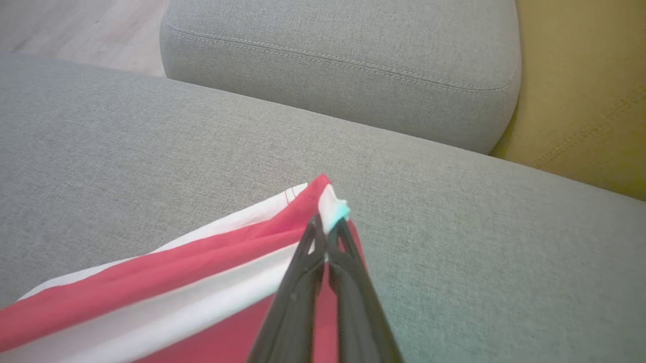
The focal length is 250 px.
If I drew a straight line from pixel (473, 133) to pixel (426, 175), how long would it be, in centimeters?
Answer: They're about 20.4 centimeters apart.
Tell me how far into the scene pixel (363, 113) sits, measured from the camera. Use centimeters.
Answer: I'd estimate 35.4 centimeters.
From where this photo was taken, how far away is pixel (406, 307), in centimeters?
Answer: Roughly 15.7 centimeters from the viewpoint.
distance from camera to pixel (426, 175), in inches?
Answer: Roughly 8.2 inches.
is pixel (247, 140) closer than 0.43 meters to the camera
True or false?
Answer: true
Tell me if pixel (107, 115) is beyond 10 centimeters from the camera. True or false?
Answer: true
